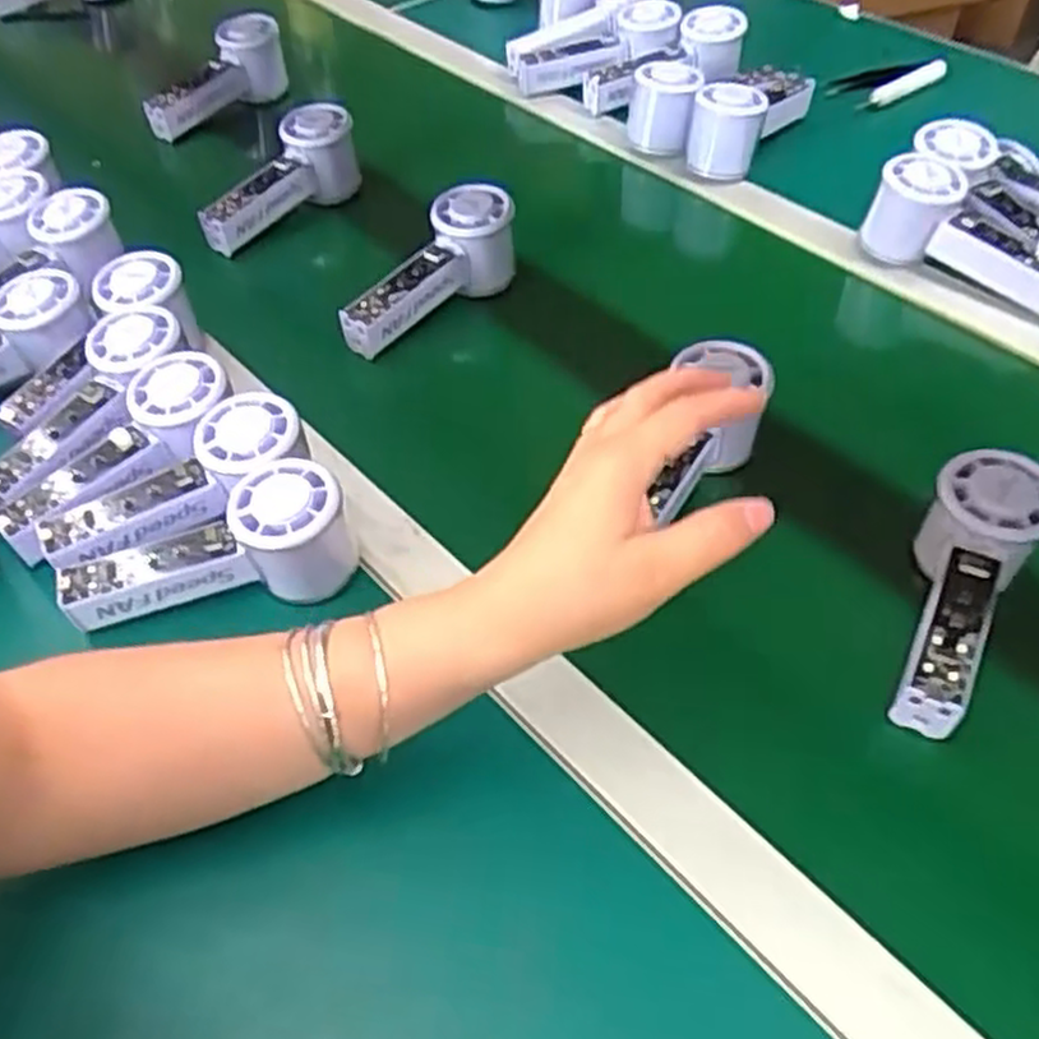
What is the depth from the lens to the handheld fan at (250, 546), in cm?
49.7
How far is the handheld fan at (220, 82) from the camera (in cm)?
85.9
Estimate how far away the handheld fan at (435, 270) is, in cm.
66.4
